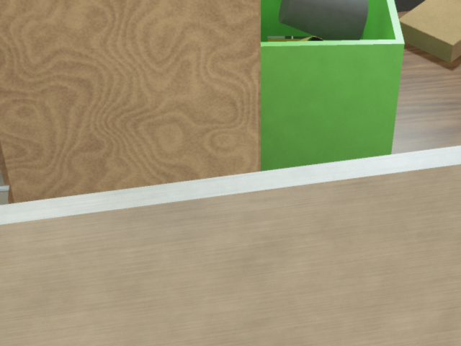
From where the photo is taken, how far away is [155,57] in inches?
35.85

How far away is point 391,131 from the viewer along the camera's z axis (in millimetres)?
1357

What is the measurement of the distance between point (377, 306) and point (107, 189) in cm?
33.7

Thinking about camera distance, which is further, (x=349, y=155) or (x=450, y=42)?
(x=450, y=42)

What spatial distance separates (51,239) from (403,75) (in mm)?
990

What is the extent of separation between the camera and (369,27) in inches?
59.93

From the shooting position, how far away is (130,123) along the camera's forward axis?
0.96m

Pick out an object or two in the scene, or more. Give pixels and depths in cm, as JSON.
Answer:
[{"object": "cup", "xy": [326, 17], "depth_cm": 134.6}]

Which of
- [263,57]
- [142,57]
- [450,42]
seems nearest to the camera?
[142,57]

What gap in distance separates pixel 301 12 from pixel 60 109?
50.6 cm

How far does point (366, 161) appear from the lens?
722 millimetres

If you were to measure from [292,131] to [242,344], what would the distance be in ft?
1.91

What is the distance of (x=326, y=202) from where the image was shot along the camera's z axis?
72.1 cm

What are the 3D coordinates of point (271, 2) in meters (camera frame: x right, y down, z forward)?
(0.066, -0.272, 1.553)

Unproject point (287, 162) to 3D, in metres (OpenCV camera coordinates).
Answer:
(0.082, -0.015, 1.394)

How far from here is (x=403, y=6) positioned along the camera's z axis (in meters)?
1.95

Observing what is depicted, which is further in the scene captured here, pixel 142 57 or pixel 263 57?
pixel 263 57

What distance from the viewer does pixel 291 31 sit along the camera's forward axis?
1590 mm
